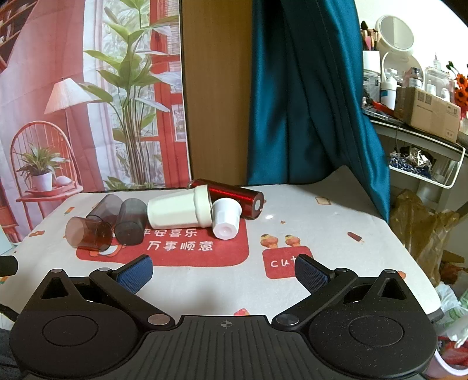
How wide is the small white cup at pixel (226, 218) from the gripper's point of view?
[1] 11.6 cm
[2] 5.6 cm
2

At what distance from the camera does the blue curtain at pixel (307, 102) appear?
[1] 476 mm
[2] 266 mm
1

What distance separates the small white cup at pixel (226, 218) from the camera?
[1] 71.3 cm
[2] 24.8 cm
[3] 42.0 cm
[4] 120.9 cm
3

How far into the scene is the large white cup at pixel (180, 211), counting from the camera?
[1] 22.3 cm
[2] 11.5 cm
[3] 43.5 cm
3

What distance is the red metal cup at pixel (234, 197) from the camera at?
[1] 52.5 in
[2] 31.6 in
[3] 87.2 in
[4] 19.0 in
4

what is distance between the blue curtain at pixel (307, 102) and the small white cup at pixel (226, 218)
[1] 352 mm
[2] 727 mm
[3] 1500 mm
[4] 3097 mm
1

